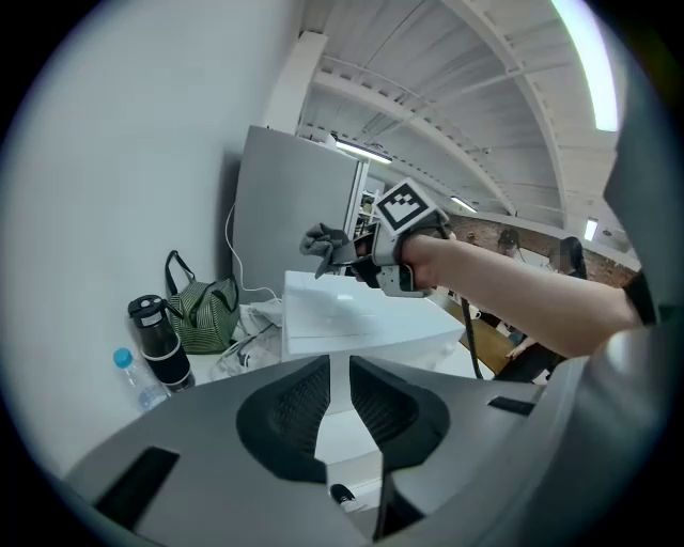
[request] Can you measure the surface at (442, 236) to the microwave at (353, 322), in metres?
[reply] 0.191 m
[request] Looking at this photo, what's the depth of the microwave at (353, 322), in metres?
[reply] 0.269 m or so.
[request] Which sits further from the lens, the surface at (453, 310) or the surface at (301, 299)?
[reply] I think the surface at (453, 310).
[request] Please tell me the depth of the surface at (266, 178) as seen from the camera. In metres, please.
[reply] I'd say 0.544 m.
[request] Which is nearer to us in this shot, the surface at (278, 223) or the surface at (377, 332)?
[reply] The nearer one is the surface at (377, 332).
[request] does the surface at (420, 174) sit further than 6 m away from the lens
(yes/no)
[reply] no
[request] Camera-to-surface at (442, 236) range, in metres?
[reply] 0.181 m or so.
